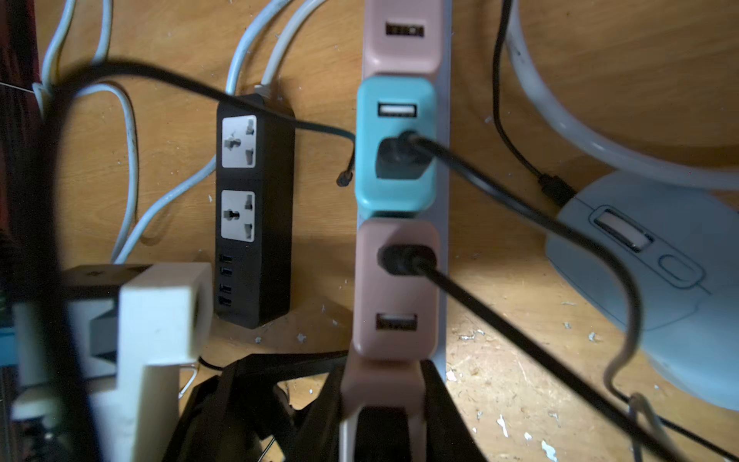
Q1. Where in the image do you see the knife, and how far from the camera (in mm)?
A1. I can't see the knife here.

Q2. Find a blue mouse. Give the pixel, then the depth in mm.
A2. (x=660, y=280), 99 mm

